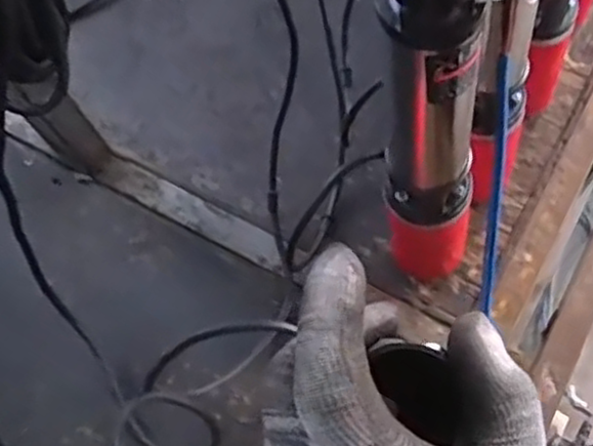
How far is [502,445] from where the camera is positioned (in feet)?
0.808

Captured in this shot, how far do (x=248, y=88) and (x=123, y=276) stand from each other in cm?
25.1

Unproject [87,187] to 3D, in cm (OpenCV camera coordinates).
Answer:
(-22.0, -3.9, 82.9)

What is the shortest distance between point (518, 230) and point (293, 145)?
10.32 inches

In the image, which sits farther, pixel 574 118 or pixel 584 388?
pixel 584 388

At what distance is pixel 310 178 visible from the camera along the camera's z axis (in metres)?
0.795

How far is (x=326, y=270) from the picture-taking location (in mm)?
246

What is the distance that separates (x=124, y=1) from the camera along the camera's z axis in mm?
924

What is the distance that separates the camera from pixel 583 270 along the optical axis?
2.354ft

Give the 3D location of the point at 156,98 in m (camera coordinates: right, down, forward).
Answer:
(-0.158, -0.143, 0.875)

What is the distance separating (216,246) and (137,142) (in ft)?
0.535

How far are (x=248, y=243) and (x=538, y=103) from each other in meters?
0.358

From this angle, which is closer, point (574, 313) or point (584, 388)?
point (574, 313)

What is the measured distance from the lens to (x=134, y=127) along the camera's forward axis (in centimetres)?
86.4

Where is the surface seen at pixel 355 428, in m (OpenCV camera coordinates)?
(0.018, 0.063, 0.225)

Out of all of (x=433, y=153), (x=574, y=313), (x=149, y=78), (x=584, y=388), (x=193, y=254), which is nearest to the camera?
(x=433, y=153)

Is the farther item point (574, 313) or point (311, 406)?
point (574, 313)

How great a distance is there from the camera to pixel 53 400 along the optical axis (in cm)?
74.9

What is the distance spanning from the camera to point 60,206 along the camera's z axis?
82.2cm

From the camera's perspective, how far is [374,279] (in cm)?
75.0

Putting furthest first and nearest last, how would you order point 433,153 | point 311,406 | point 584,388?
1. point 584,388
2. point 433,153
3. point 311,406

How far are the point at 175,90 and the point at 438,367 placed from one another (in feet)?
2.185

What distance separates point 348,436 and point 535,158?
619 mm
